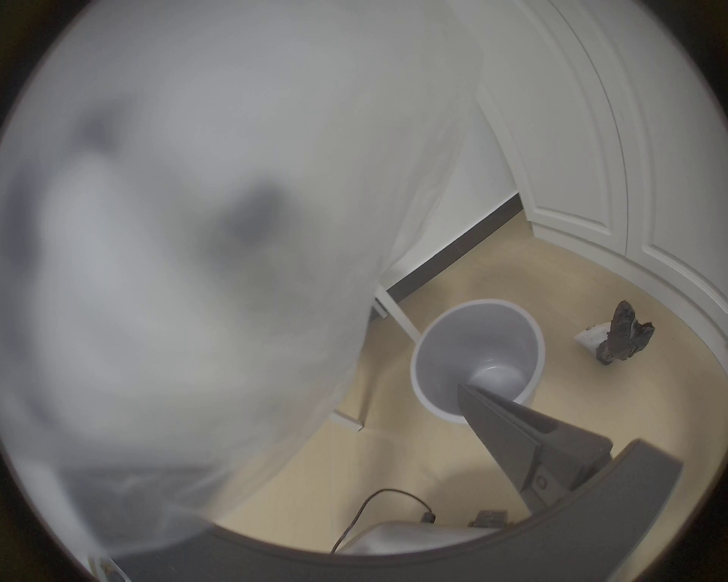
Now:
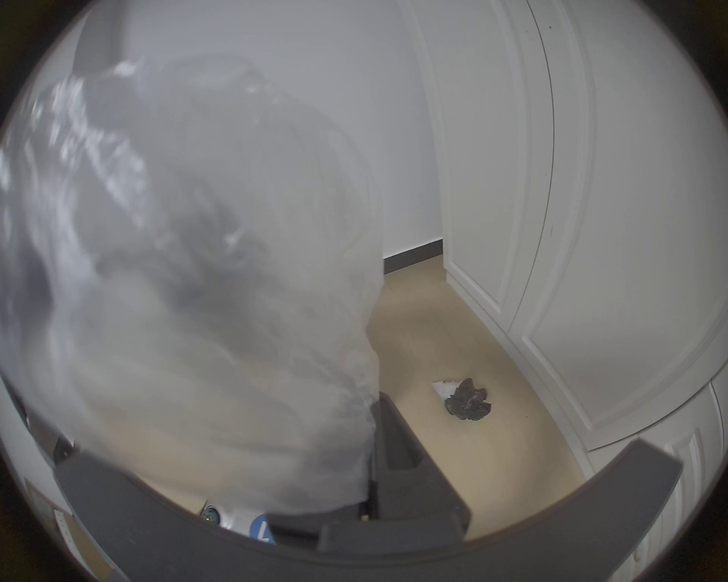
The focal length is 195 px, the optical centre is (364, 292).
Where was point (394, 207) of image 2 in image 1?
[455, 178]
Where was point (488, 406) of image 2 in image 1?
[650, 324]
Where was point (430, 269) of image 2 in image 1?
[513, 232]
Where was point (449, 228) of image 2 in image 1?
[522, 173]
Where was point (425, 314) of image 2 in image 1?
[530, 274]
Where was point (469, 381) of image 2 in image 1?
[624, 303]
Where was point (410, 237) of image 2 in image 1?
[480, 205]
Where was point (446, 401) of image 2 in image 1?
[599, 348]
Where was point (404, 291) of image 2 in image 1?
[495, 260]
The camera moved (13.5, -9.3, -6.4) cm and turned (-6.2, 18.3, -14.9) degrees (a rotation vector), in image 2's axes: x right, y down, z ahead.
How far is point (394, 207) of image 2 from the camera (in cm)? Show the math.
Same point in image 1: (455, 178)
Lens distortion: too large to triangulate
Depth ≈ 81.6 cm
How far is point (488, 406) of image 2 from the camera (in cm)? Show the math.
Same point in image 1: (650, 324)
Lens distortion: too large to triangulate
Depth ≈ 34.4 cm
